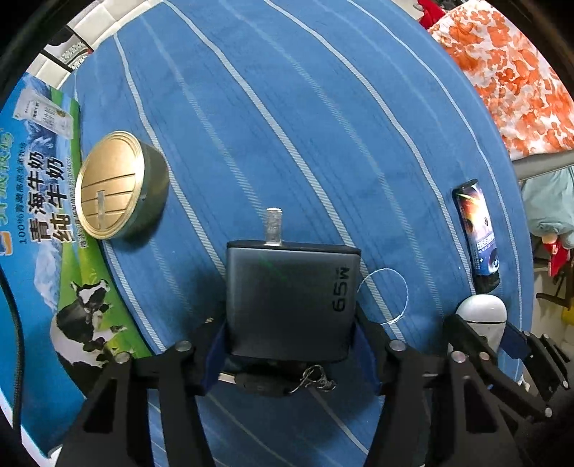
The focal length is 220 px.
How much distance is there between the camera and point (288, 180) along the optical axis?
102mm

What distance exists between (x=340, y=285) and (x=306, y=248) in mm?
21

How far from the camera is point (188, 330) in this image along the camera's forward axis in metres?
0.11

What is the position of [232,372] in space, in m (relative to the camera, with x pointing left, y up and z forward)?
(0.034, -0.078, 0.114)

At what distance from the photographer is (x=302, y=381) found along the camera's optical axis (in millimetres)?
106

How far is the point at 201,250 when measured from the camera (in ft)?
0.34

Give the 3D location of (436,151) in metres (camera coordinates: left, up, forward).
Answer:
(-0.088, 0.055, 0.099)

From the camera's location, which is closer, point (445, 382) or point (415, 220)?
point (445, 382)

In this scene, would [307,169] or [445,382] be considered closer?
[445,382]

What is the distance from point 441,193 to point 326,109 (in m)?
0.08

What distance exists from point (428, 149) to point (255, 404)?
18.9cm

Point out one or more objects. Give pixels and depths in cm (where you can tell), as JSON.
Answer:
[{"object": "gold tin", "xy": [121, 187], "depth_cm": 8.2}, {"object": "blue striped tabletop", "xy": [323, 125], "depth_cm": 9.9}, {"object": "milk carton sheet", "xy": [43, 230]}, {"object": "charger", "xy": [291, 301], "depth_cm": 8.8}]

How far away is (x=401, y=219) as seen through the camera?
0.10 m

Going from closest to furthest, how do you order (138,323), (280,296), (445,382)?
(445,382) < (280,296) < (138,323)

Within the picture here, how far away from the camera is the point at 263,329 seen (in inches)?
3.47

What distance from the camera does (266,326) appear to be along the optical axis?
0.09m

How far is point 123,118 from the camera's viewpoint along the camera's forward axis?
0.320 feet

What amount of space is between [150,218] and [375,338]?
0.405ft
